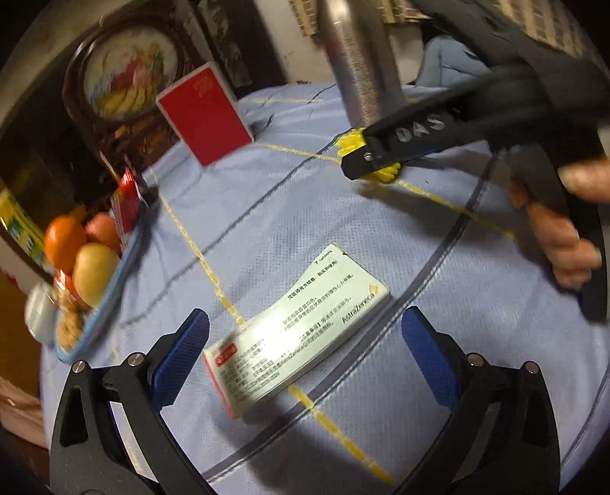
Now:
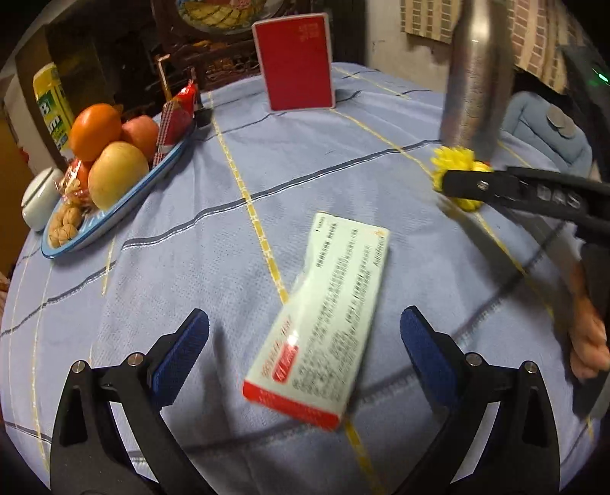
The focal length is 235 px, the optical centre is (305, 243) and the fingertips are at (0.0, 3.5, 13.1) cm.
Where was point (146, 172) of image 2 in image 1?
[118, 262]
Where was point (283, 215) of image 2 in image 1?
[229, 259]
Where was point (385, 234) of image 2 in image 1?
[317, 238]
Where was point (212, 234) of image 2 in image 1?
[182, 296]
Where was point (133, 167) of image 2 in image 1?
[106, 262]
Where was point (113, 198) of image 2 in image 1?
[99, 294]
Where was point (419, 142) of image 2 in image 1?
[333, 139]
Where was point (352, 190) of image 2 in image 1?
[280, 212]
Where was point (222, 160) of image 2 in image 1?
[174, 230]
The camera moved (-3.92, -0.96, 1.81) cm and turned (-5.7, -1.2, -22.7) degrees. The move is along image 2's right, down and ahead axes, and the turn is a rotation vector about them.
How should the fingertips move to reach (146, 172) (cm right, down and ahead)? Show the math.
Same point in image 1: (118, 262)
Lens distortion: too large to triangulate
Depth by eye ≈ 20.9 cm
Right of the camera ≈ -17.7 cm
Down from the camera ≈ -7.9 cm
Offset = (right, down, depth) - fingertips = (-17.7, -7.9, 20.9) - (0.0, 3.5, 13.1) = (-17.7, -11.4, 7.8) cm
Between the fingers? no
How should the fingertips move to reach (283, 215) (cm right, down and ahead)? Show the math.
Same point in image 1: (229, 259)
Lens distortion: small
Without the rotation = (229, 259) rotated by (5.7, 1.2, 22.7) degrees = (238, 207)
Disparity in x = 238 - 283 = -45 px
Pixels from centre = 238 - 305 = -67 px
Depth = (focal length × move right - pixels from centre × move ahead) / disparity = (235 × (-3.92) - (-67) × 1.81) / (-45) = (-921.2 - (-121.27)) / (-45) = -799.93 / (-45) = 17.8 cm
Right of the camera = (x - centre x) × depth / focal length = (283 - 305) × 17.8 / 235 = -1.7 cm
Down from the camera = (y - centre y) × depth / focal length = (215 - 243) × 17.8 / 235 = -2.1 cm
Offset = (right, down, depth) - fingertips = (-1.7, -2.1, 17.8) - (0.0, 3.5, 13.1) = (-1.7, -5.6, 4.7) cm
Between the fingers? no
